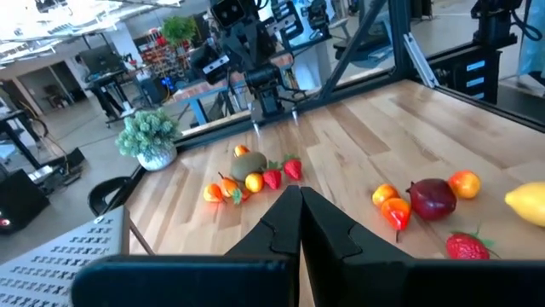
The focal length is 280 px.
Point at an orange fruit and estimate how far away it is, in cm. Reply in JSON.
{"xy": [385, 193], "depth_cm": 34.5}
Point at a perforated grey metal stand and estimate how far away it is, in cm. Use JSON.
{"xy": [37, 275], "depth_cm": 22.2}
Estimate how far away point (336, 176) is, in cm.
45.5
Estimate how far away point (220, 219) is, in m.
0.45
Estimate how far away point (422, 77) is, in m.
0.66
